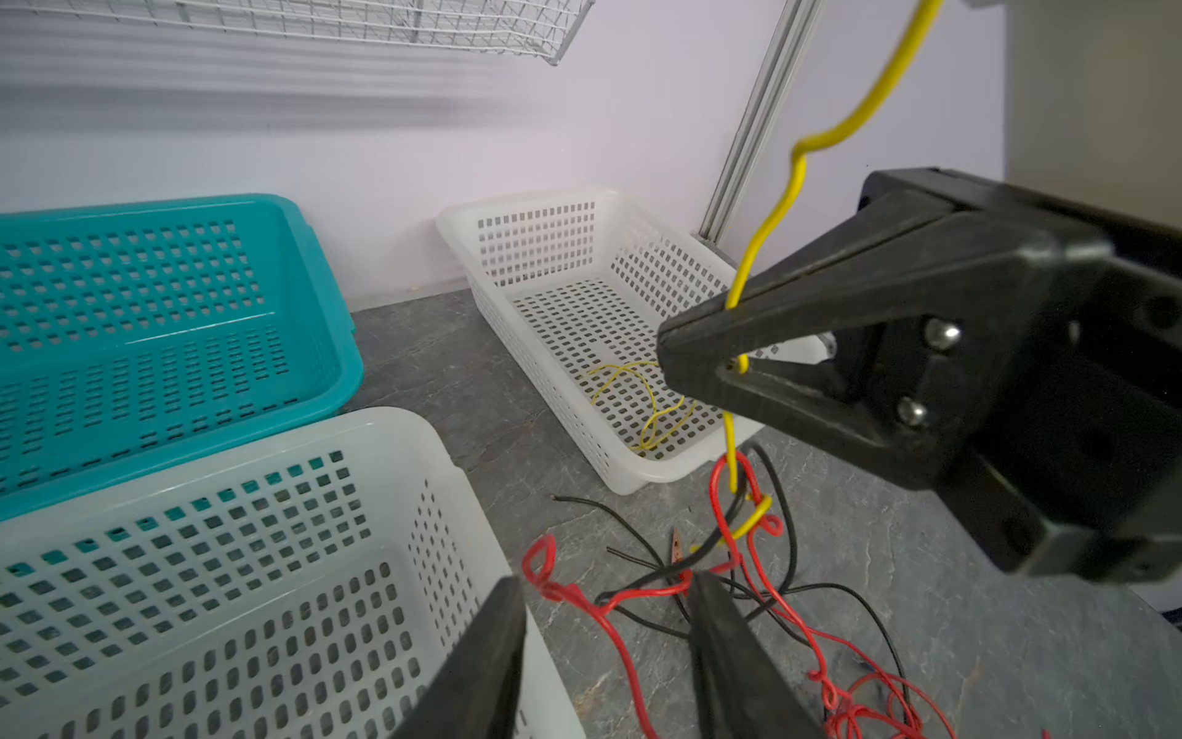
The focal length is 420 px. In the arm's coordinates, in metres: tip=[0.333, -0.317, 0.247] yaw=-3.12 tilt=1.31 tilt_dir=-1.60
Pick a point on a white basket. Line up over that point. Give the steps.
White basket: at (252, 593)
Going straight down, the gripper lands at: (538, 722)
Error right in the image ≈ -0.175 m
Error up in the image ≈ 0.069 m
Image right, in the arm's axes = (cos(yaw), sin(yaw)) = (cos(-3.12), sin(-3.12)) = (-1.000, -0.022)
Image up, in the arm's axes = (-sin(yaw), cos(yaw)) = (0.022, -1.000)
Move = error right × image right + error up × image up = -0.175 × (-1.000, -0.022) + 0.069 × (0.022, -1.000) = (0.177, -0.065) m
Goal = tip + move = (0.333, -0.317) + (0.177, -0.065) = (0.510, -0.382) m
Length of the move = √(0.177² + (-0.065)²) = 0.189 m
Lined up before moving (within 0.02 m)? 0.189 ≥ 0.02, so no
